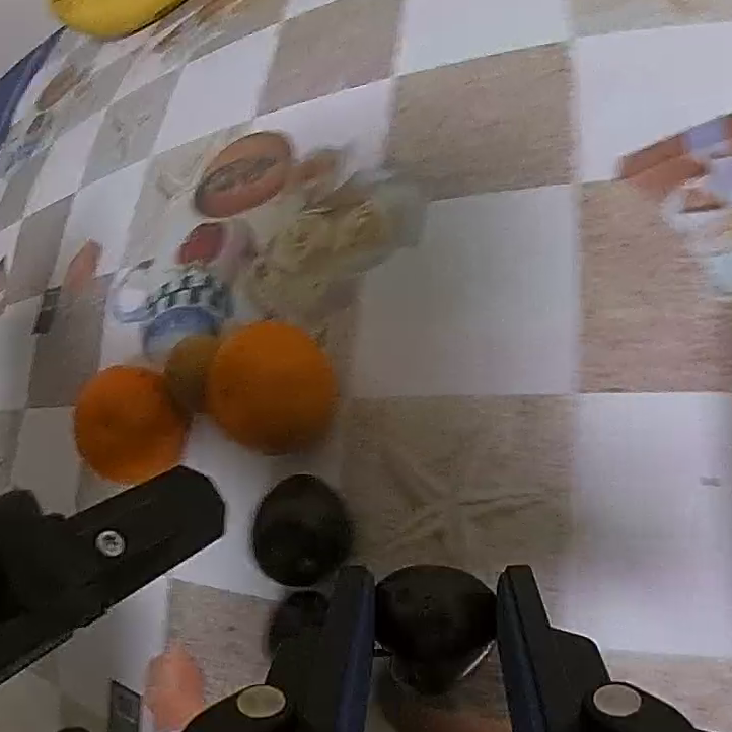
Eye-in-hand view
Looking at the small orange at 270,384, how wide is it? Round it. roughly 0.04 m
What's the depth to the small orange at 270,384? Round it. It's roughly 0.16 m from the lens.
